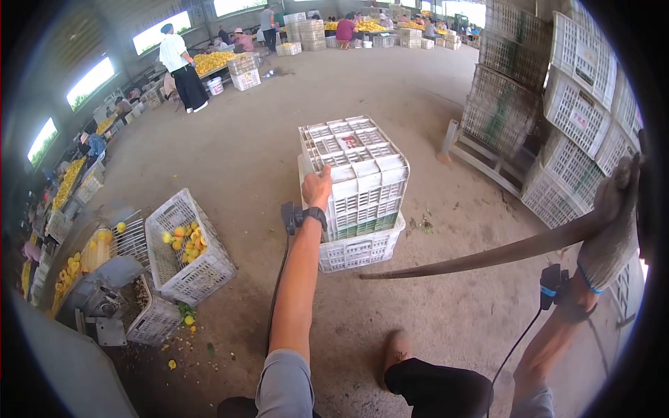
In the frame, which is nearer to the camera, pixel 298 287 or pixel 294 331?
pixel 294 331

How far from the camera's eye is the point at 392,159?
0.59 metres

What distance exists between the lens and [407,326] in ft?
2.38

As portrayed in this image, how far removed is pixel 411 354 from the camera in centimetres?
65.0

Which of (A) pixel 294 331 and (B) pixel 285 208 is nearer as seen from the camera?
(A) pixel 294 331

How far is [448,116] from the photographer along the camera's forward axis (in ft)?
5.66

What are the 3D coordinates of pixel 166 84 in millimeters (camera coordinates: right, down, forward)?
(-2590, -2050, 2265)

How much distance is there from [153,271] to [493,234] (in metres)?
1.72

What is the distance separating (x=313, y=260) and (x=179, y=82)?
10.609 feet

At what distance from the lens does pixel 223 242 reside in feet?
3.59

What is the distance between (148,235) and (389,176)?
1164mm

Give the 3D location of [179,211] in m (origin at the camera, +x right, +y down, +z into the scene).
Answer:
(-0.870, 0.005, 1.044)

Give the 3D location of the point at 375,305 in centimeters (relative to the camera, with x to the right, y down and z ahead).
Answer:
(19.7, 38.8, 79.9)

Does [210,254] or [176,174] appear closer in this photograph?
[210,254]

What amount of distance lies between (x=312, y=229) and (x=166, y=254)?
40.81 inches

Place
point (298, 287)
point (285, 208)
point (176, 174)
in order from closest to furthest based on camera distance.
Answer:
point (298, 287) → point (285, 208) → point (176, 174)

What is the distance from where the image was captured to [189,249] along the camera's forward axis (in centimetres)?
102.6

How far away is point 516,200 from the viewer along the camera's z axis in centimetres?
99.1

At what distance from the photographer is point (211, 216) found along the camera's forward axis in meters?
1.20

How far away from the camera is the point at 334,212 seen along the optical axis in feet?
2.05

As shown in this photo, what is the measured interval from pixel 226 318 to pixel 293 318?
77.1 cm

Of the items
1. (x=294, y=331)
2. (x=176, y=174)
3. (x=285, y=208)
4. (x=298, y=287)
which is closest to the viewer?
(x=294, y=331)

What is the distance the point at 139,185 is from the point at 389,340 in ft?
7.86
